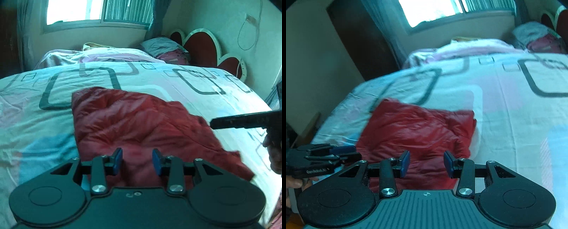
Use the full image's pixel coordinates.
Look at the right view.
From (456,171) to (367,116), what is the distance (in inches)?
16.72

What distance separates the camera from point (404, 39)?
1.576 metres

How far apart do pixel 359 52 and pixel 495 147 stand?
7.670ft

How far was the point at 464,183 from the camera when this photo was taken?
0.065 metres

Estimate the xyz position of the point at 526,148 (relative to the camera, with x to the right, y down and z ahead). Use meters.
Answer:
(0.171, 0.047, 0.180)

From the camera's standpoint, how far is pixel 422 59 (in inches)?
37.75

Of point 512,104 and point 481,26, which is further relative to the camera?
point 481,26

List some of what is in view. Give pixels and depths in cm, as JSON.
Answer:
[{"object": "dark wardrobe", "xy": [360, 38], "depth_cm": 156.6}]

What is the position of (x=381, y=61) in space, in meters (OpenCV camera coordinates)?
(-0.747, -0.959, 1.834)

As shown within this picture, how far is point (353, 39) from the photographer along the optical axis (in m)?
1.577

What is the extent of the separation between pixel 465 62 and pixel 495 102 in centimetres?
27.2

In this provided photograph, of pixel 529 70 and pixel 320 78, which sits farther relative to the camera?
pixel 320 78

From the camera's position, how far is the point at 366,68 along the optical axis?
6.534ft

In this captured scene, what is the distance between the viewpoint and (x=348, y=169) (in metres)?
0.074

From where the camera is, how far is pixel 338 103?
1725mm

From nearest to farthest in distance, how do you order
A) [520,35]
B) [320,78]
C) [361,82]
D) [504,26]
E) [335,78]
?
[520,35] → [504,26] → [320,78] → [335,78] → [361,82]

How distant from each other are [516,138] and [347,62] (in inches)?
98.25

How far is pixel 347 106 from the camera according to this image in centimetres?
58.5
